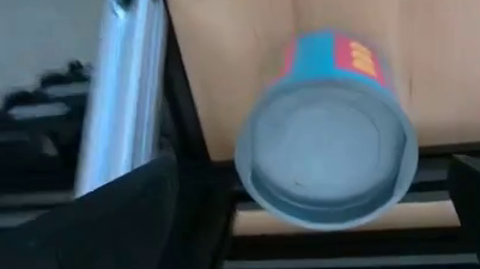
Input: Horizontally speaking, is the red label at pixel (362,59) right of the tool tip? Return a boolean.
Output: true
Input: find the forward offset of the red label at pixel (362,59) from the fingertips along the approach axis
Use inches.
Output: ~1.8 in
